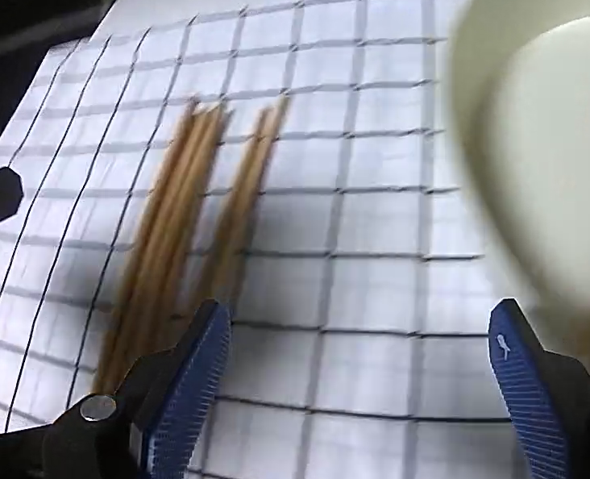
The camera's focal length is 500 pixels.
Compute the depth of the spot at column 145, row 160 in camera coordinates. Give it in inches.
12.8 inches
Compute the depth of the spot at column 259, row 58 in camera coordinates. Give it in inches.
13.2 inches
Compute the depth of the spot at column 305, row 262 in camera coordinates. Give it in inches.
9.9 inches
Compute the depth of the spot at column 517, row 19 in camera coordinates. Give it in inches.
9.1 inches
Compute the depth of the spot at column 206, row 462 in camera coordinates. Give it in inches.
8.5 inches
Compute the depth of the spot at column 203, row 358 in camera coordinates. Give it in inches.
4.0 inches
